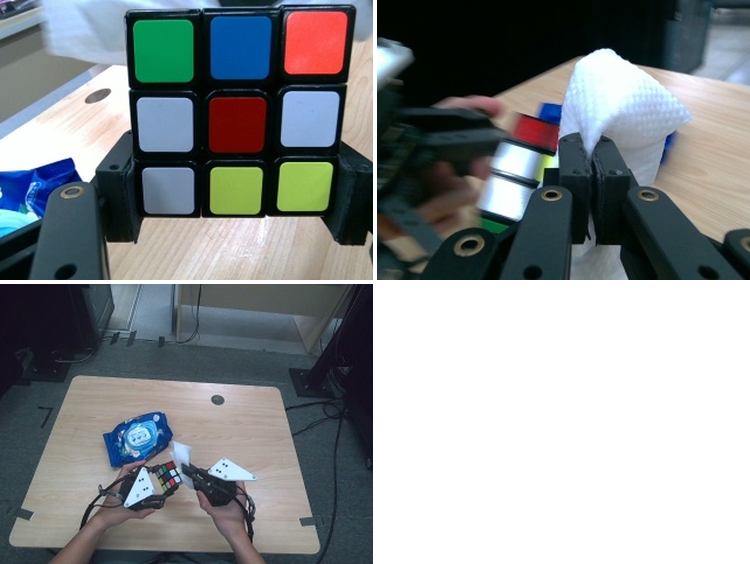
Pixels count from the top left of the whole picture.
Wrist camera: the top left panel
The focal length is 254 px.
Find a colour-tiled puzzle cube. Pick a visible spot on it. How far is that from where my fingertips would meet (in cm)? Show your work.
Where the fingertips would meet: at (220, 156), depth ≈ 11.4 cm
Colour-tiled puzzle cube: at (238, 113), depth ≈ 7.5 cm
Ahead = object depth - fingertip depth = 7.5 - 11.4 = -3.9 cm
Right of the fingertips ≈ 0.2 cm
Down from the fingertips ≈ -1.5 cm
Distance = sqrt(ahead^2 + right^2 + down^2) = sqrt((-3.9)^2 + 0.2^2 + (-1.5)^2) = 4.2 cm
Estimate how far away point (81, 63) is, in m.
1.610
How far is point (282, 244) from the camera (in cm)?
17.1
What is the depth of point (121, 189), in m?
0.073
